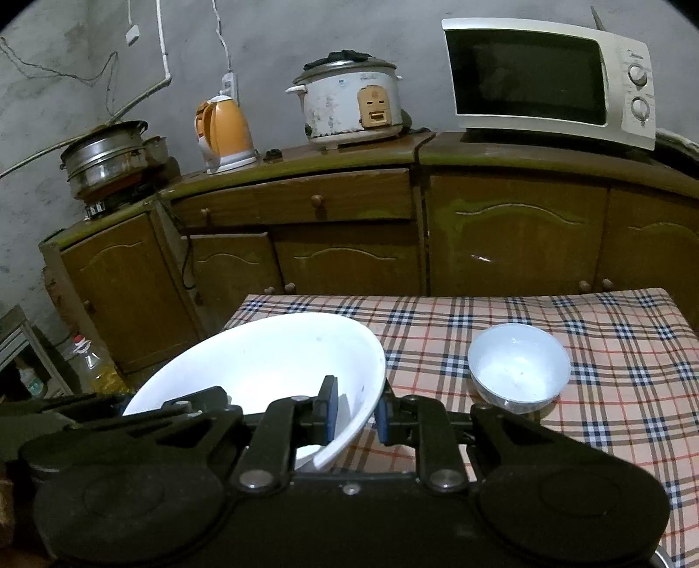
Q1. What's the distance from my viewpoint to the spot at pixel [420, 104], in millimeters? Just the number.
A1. 905

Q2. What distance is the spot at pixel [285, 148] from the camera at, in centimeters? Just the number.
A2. 111.4

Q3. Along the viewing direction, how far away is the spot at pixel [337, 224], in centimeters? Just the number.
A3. 71.7

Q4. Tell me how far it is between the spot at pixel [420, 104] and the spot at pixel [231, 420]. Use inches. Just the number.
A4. 43.6

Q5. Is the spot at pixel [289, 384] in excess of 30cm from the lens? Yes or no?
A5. no

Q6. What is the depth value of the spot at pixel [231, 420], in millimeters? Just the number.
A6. 82

